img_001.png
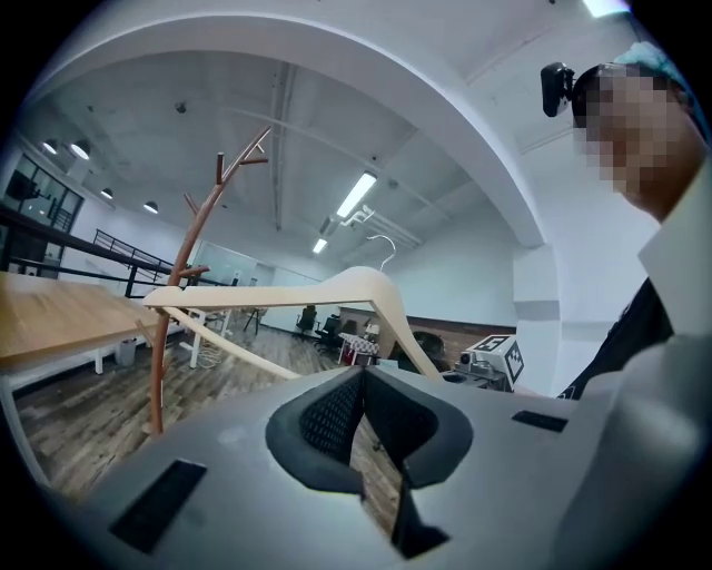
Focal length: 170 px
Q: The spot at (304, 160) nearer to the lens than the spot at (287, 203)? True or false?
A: true
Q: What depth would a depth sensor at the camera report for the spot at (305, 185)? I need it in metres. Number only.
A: 3.04
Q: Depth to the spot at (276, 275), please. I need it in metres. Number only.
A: 5.17
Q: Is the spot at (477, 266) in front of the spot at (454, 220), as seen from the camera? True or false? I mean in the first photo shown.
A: true
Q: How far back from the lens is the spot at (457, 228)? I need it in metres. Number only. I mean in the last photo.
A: 2.26
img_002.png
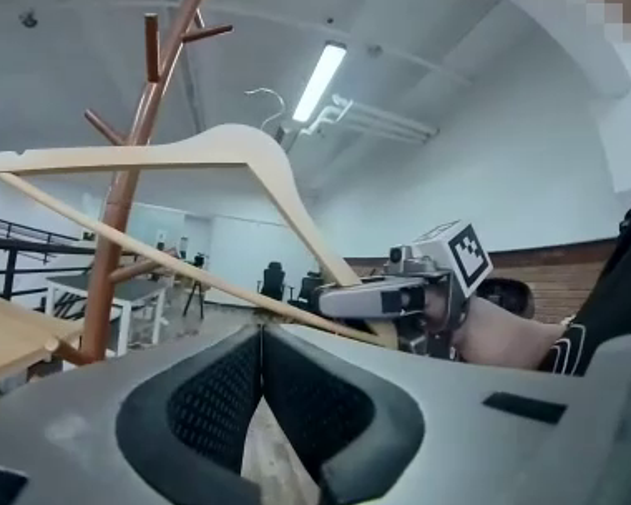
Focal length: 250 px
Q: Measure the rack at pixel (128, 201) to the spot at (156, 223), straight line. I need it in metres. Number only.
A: 5.57
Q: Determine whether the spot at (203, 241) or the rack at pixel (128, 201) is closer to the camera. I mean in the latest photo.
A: rack at pixel (128, 201)
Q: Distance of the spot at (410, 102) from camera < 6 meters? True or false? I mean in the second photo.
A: true
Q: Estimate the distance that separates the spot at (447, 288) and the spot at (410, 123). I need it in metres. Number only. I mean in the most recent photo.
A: 2.75
